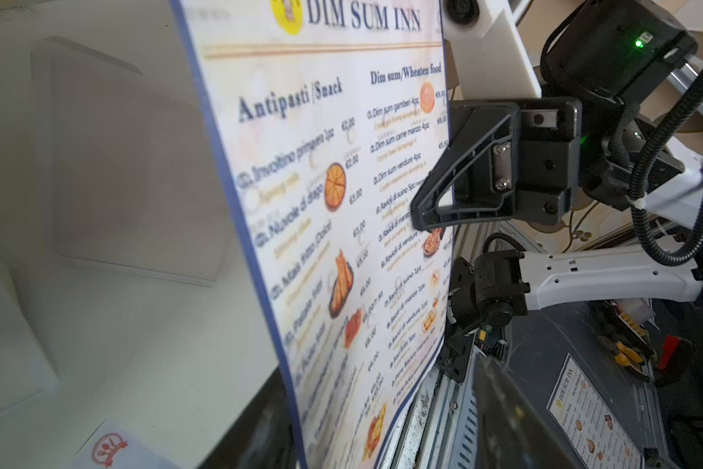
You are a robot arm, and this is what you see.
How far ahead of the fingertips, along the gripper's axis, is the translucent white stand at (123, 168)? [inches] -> 7.7 in.
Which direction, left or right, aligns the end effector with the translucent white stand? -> Left.
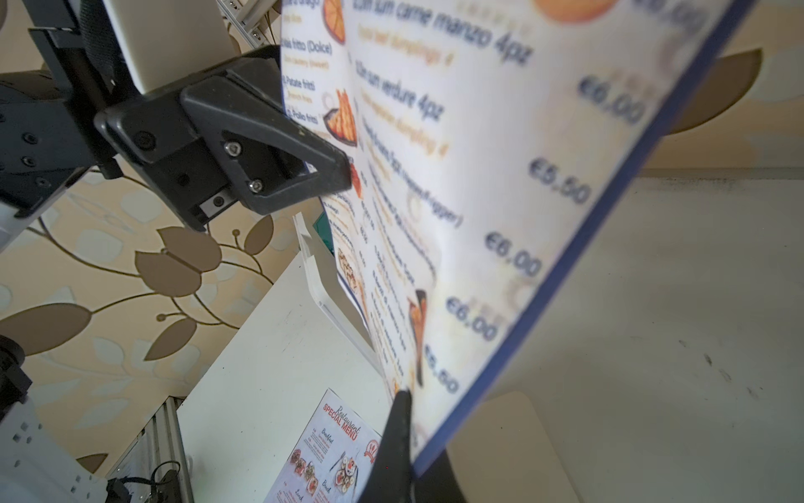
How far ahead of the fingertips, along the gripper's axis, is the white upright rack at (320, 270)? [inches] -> 6.5 in.
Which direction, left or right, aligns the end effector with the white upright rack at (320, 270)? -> Left.
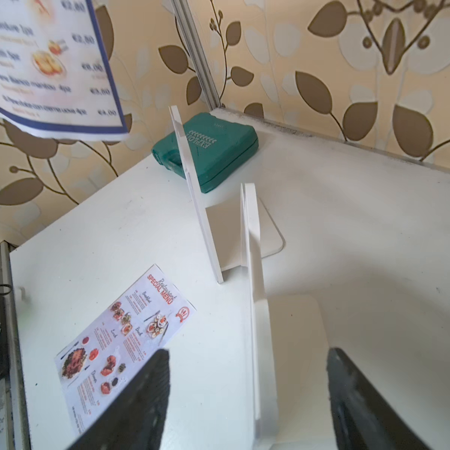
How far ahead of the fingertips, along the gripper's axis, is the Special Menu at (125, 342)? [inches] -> 8.2 in.
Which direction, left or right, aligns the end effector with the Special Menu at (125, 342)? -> Left.
